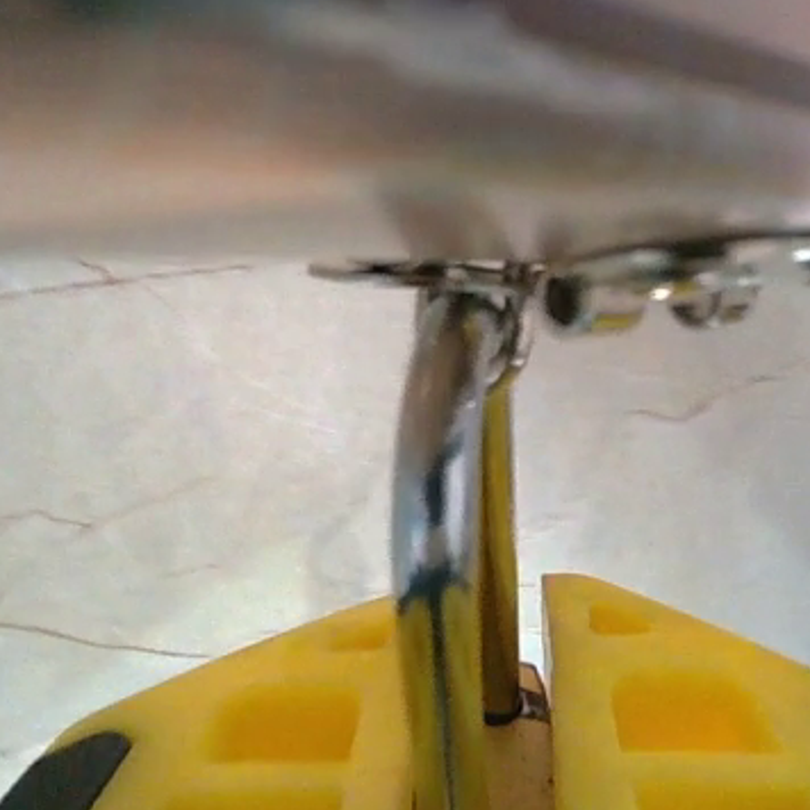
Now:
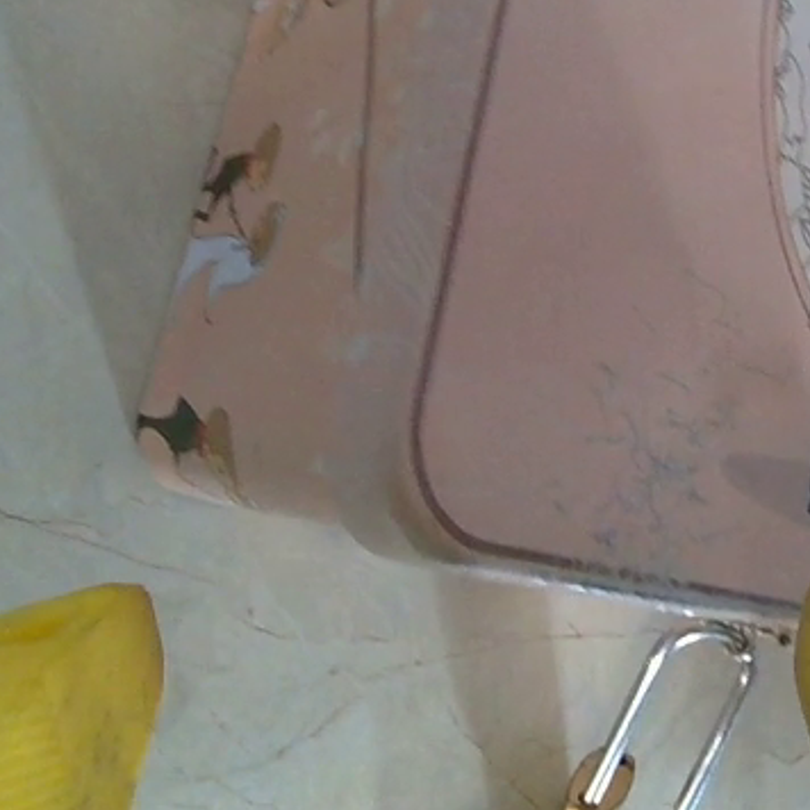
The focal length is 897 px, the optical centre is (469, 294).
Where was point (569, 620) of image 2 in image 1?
[72, 251]
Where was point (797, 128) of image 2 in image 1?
out of view
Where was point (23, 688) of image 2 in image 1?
on the gripper
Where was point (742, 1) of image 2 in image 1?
out of view
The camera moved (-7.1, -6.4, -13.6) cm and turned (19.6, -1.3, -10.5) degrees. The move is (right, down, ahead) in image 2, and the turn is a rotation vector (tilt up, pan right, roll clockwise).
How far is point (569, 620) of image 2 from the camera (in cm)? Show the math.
Match in image 1: (72, 251)
Lens distortion: small
With the camera's turn undone = (72, 251) rotated by (-19.6, 1.3, 10.5) degrees = (71, 489)
Parallax in x = 71 - 569 = -498 px
Pixels from centre = 71 - 469 = -398 px
Depth = (focal length · move right - pixels from centre · move ahead) / parallax = (897 · (-7.1) - (-398) · (-13.6)) / (-498) = (-6368.7 - 5412.8) / (-498) = -11781.5 / (-498) = 23.7 cm
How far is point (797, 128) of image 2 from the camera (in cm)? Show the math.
Match in image 1: out of view, so can't triangulate
Depth by eye ≈ 16.4 cm
